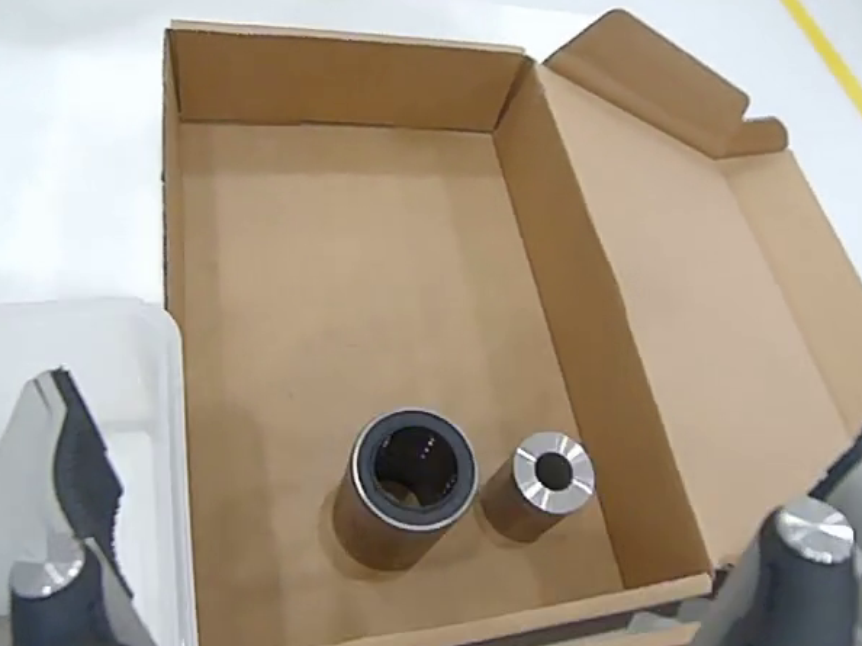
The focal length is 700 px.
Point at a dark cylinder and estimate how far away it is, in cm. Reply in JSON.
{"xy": [411, 479], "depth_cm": 30.6}
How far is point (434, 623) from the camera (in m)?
0.313
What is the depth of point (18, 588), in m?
0.082
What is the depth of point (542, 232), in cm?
41.6
